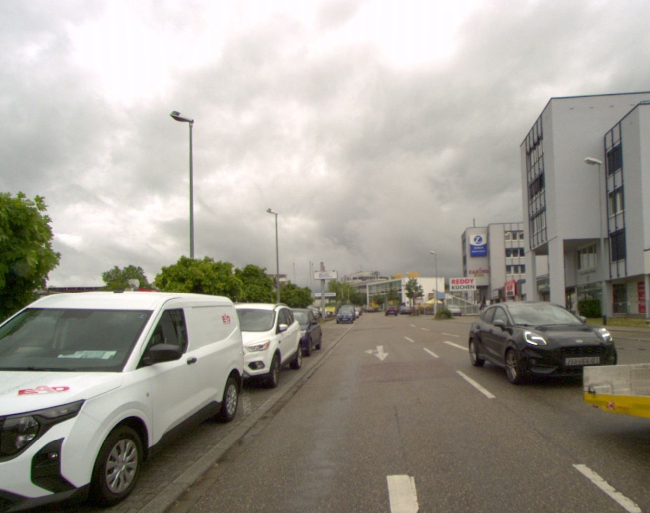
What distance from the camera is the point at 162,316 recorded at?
16.5 ft

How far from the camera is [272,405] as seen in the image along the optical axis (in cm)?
780

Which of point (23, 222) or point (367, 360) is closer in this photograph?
point (23, 222)

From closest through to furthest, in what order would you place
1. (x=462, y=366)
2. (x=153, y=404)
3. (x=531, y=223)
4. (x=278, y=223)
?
(x=153, y=404) → (x=462, y=366) → (x=278, y=223) → (x=531, y=223)

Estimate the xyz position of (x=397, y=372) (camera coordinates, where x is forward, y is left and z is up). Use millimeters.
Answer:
(10875, -1842, -2875)

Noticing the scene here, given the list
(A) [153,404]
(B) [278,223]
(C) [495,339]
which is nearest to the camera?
(A) [153,404]

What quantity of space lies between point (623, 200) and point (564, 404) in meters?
32.2

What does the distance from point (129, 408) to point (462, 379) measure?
23.5 ft

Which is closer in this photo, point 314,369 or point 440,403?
point 440,403

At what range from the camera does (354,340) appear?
2205 cm

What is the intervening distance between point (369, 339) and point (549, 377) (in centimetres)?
1532

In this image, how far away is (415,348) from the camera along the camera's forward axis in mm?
16529

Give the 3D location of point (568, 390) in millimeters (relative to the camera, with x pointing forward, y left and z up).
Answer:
(7277, -4309, -2338)

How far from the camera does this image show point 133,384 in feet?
13.7

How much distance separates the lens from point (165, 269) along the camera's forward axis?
46.0 feet

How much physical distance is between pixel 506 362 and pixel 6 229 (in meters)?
7.91

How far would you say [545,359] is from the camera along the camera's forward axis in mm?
6970

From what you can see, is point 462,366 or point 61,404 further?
point 462,366

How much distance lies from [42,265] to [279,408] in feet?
13.2

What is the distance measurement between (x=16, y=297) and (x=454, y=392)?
7051 mm

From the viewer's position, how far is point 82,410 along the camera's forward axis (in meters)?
3.54

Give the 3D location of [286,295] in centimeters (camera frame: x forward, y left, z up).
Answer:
(3031, 229, -259)

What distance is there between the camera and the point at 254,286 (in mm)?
20394
